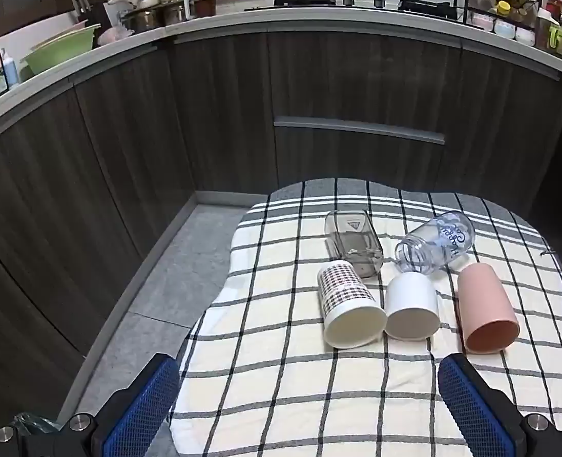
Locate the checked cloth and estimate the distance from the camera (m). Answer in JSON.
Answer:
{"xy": [363, 431], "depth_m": 0.269}

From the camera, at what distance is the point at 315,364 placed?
0.338 m

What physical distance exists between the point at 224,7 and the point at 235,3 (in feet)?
0.200

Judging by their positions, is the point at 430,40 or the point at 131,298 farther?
the point at 131,298

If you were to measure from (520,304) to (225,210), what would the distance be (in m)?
1.220

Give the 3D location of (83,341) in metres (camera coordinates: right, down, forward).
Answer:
(-0.602, 0.315, 0.767)

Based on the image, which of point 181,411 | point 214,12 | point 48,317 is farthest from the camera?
point 214,12

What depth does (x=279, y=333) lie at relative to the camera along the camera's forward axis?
0.375m

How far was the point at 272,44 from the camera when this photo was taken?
2.942ft

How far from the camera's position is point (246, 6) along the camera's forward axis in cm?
127.7

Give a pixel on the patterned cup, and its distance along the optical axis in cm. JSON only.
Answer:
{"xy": [349, 308], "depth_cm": 31.5}

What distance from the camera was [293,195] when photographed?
600 mm

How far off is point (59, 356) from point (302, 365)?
74.4 cm

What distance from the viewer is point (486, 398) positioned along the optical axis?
0.067 m

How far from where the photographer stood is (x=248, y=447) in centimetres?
26.5

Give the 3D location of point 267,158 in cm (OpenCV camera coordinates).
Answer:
(-5.5, -27.0, 119.0)

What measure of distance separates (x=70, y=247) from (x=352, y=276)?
0.749 metres

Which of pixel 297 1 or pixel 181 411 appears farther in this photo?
pixel 297 1

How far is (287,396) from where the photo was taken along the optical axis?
0.309 m
